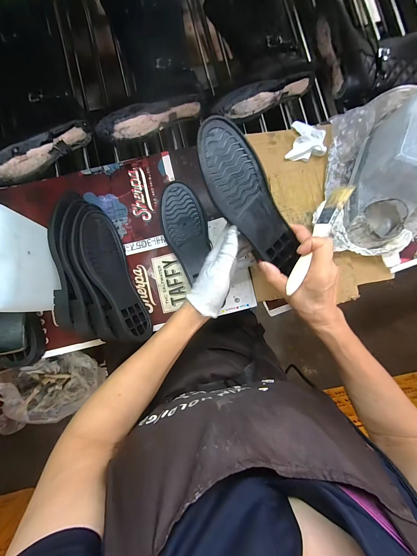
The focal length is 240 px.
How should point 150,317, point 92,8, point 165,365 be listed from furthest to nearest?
point 92,8 → point 150,317 → point 165,365

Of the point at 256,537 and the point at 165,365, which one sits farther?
the point at 165,365

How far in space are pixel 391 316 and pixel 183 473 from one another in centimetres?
139.8

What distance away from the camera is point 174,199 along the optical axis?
0.458 metres

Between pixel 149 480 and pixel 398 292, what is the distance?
1.365 metres

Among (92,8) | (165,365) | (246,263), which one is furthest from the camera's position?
(92,8)

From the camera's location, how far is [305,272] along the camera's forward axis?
31.1cm

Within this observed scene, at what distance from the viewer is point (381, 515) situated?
16.5 centimetres

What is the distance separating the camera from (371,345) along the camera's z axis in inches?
51.41

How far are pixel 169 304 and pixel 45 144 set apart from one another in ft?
1.264

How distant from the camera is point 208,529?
6.05 inches

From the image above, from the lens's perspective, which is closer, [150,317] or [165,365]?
[165,365]

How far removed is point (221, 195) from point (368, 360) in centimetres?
30.3

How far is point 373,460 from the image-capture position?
0.684 ft

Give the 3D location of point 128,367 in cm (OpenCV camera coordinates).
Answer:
(-10.1, 11.3, 30.9)

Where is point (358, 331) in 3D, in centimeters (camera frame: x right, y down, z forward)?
(80.7, 28.7, 131.4)

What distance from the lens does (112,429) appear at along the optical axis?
281mm

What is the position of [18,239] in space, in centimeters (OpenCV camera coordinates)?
(-24.5, -5.0, 31.6)

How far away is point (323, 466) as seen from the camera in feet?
0.618

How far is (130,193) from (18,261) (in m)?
0.230

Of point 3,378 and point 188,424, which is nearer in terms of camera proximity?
point 188,424

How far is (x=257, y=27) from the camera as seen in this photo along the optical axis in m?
0.522

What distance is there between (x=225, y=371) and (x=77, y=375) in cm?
78.0
